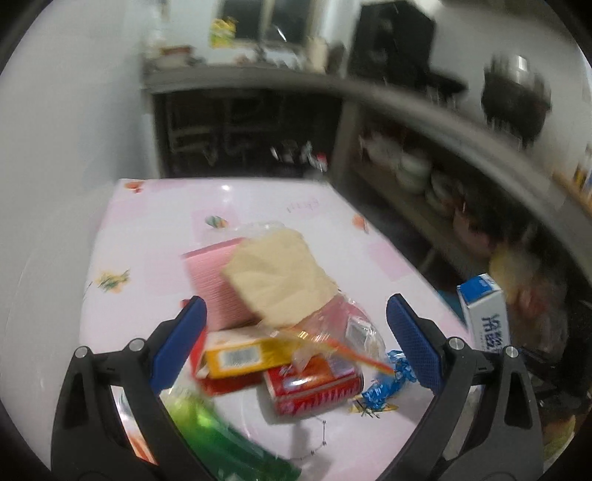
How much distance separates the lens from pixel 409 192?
0.907m

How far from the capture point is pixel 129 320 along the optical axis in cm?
23.7

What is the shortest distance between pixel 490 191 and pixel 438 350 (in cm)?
104.1

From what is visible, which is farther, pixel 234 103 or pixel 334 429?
pixel 234 103

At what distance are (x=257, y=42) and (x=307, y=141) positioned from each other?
838 millimetres

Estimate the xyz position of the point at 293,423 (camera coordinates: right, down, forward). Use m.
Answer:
(-0.005, 0.206, 0.188)

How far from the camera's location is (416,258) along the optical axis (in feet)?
3.598

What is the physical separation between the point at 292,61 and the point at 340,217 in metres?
1.417

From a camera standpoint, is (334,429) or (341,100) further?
(341,100)

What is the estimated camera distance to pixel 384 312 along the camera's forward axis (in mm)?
319

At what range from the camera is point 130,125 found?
613 mm

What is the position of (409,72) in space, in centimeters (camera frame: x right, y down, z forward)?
(50.7, -74.6, 74.6)

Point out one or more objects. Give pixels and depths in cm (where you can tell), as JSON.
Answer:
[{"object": "blue wrapper", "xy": [384, 385], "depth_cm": 20.1}, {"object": "red pack", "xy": [315, 385], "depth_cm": 17.5}, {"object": "pink box", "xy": [218, 289], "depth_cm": 24.5}, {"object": "green bottle", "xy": [218, 436]}, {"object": "grey counter", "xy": [258, 74], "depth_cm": 86.1}, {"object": "yellow carton", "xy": [241, 357], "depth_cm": 18.5}]

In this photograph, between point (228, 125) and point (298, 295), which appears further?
point (228, 125)

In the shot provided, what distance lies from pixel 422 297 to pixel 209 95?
1.209 meters

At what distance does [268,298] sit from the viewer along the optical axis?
0.641 ft

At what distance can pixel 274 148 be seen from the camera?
125.1cm

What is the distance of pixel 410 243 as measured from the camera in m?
1.192
